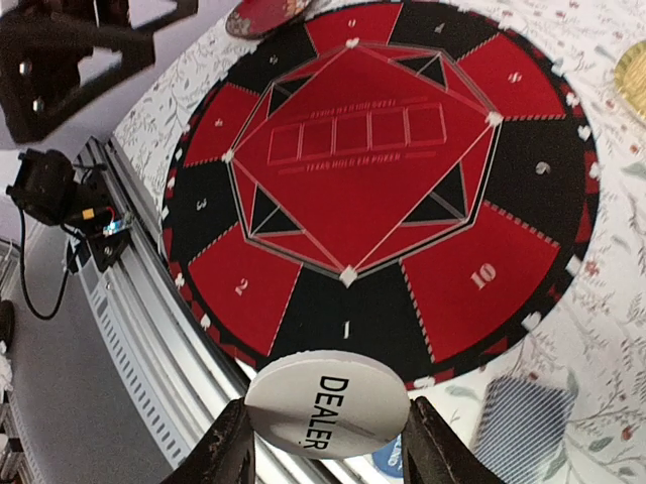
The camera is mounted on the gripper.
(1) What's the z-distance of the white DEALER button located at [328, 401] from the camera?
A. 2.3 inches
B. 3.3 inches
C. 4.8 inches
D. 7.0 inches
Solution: B
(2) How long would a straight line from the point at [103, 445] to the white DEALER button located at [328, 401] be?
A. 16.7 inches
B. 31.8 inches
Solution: A
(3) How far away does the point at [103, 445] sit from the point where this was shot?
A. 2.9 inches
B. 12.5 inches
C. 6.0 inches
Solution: B
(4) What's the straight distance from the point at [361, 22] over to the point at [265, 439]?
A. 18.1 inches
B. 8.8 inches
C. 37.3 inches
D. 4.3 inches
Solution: A
